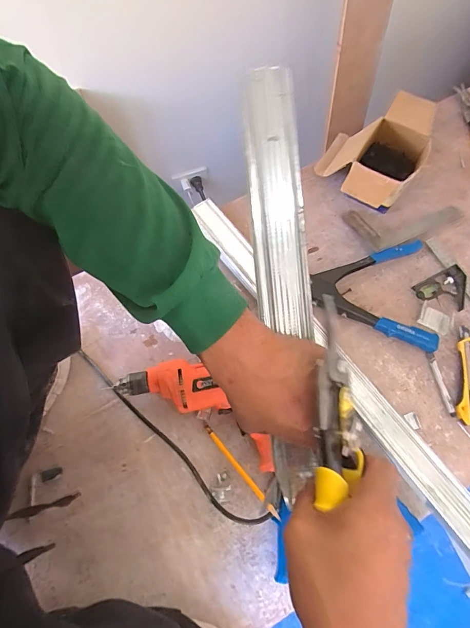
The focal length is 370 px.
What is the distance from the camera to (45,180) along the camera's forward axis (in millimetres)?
228

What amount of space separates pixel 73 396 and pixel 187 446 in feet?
0.659

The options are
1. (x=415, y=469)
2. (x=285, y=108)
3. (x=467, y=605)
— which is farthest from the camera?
(x=467, y=605)

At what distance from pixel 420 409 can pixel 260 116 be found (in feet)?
1.567

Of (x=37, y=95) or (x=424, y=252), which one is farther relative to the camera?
(x=424, y=252)

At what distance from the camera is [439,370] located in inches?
22.82

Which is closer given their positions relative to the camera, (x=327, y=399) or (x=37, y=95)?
(x=37, y=95)

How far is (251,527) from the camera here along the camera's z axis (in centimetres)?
51.9

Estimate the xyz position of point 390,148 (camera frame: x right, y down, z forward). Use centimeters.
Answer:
(28.7, -30.5, 68.0)

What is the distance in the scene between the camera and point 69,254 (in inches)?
10.78

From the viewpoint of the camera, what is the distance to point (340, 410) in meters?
0.294

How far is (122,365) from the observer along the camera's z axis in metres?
0.596

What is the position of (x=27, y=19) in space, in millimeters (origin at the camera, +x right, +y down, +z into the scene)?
(-333, -472, 591)

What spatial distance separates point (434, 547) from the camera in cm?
109.6

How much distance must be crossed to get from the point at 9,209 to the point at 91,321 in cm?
39.6

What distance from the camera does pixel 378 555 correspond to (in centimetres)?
24.2

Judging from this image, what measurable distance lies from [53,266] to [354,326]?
0.466 m

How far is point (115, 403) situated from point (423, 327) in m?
0.506

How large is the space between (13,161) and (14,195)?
2.4 cm

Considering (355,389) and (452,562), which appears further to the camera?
(452,562)

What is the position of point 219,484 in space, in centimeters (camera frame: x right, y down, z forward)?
(-2.2, 24.7, 53.4)

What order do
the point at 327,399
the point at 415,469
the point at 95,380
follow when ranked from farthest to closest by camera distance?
the point at 95,380 → the point at 415,469 → the point at 327,399

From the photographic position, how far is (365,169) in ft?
1.997
